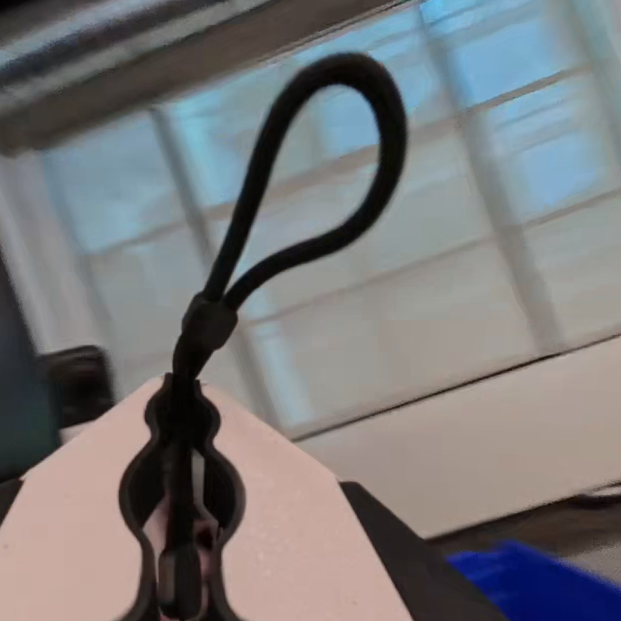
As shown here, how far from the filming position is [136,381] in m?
2.902

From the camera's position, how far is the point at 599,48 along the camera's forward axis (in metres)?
3.472

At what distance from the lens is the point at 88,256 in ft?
9.827

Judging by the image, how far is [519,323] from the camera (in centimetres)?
317.8

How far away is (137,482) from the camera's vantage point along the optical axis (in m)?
0.089

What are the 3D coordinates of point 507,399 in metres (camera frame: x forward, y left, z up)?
(3.037, -0.984, -0.505)

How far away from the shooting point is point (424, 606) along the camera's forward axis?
0.071 meters

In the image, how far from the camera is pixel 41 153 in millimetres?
3035

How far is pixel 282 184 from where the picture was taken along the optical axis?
10.472 ft

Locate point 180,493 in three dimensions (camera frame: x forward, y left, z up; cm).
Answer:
(12.6, 3.3, -4.7)

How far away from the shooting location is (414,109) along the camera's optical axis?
10.951ft
